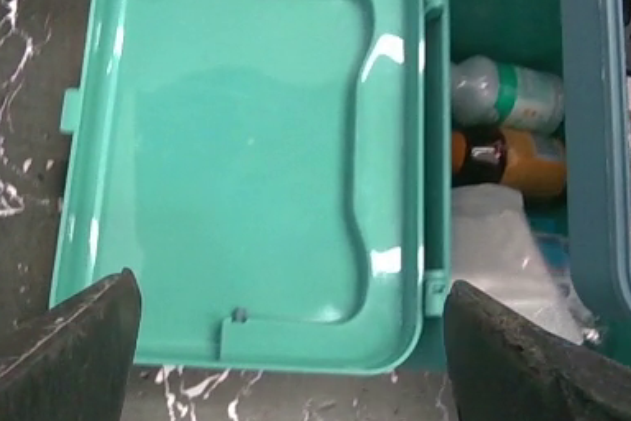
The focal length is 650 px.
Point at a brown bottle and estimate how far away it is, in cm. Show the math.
Pixel: (525, 161)
Opposite edges: (505, 185), (513, 130)
Apparent size = sqrt((513 - 505)^2 + (185 - 130)^2) = 56 px
Real size ≈ 3.6 cm
Depth = focal length * real size / apparent size = 650 * 3.6 / 56 = 41.8 cm
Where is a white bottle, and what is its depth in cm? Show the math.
Pixel: (495, 92)
Opposite edges: (504, 124), (509, 65)
Apparent size = sqrt((509 - 504)^2 + (124 - 65)^2) = 59 px
Real size ≈ 3.8 cm
Depth = focal length * real size / apparent size = 650 * 3.8 / 59 = 41.9 cm
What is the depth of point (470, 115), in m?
0.41
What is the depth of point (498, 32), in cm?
39.2
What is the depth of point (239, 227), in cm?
30.1
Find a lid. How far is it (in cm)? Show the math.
Pixel: (244, 112)
Opposite edges: (66, 130), (421, 153)
Apparent size = sqrt((421 - 66)^2 + (153 - 130)^2) = 356 px
Real size ≈ 15.9 cm
Depth = focal length * real size / apparent size = 650 * 15.9 / 356 = 29.0 cm
